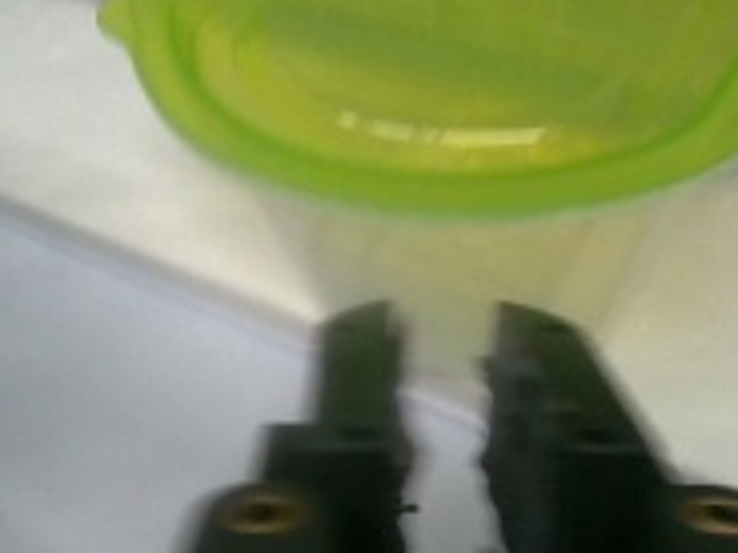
**Question:** What depth does the camera see pixel 379,502 at? A rough figure will do.
**Answer:** 8 cm

**Question:** How far is pixel 238,242 to pixel 475,334? A rough figure will do.
**Answer:** 6 cm

**Question:** Tell me how far into the scene pixel 114,202 sits, measured from the camera. A rough figure will do.
**Answer:** 21 cm

**Question:** Distance of pixel 451,378 from the lens? A rough figure will do.
**Answer:** 18 cm

**Question:** I want the depth gap: how far behind pixel 675,534 is pixel 475,334? A rough figure will do.
**Answer:** 11 cm

**Question:** Estimate the camera's range to pixel 154,274. A rough figure will do.
**Answer:** 20 cm

